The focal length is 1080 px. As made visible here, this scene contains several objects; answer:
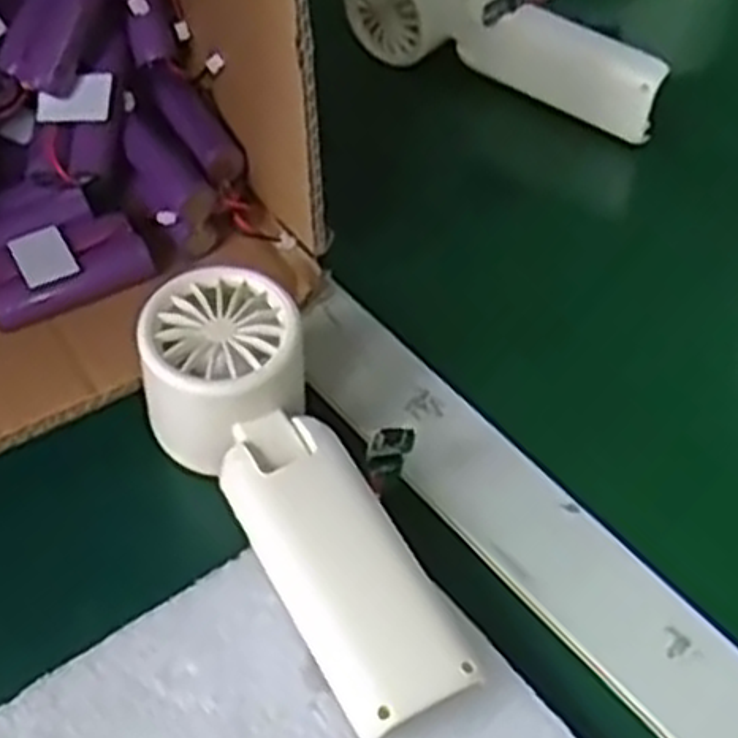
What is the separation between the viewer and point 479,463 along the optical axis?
0.391 meters

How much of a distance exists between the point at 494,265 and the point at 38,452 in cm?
27.7

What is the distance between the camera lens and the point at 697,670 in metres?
0.339

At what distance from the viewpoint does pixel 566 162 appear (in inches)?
21.40

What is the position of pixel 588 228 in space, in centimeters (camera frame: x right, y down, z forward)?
(11.4, -7.3, 57.1)

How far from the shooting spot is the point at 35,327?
0.432 meters

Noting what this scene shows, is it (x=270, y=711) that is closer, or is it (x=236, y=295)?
(x=270, y=711)

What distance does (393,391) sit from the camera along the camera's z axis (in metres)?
0.414

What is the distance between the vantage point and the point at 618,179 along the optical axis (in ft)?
1.755

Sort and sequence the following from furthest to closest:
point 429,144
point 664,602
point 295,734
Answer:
point 429,144 > point 664,602 > point 295,734

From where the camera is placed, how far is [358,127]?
1.895ft

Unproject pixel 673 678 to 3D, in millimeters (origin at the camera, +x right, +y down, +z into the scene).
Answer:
(95, 97, 339)

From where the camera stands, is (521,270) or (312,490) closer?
(312,490)

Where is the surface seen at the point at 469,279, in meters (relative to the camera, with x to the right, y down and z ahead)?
(0.054, -0.048, 0.584)

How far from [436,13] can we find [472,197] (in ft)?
0.302

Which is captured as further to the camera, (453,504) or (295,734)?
(453,504)

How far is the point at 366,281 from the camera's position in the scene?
595mm

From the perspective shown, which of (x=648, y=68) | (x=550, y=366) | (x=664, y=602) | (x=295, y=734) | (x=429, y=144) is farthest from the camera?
(x=550, y=366)

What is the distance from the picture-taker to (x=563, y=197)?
0.551 meters

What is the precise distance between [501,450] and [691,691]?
0.105 m

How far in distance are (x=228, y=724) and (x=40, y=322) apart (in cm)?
19.3

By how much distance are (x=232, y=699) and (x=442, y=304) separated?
1.017ft

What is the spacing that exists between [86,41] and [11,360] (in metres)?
0.132
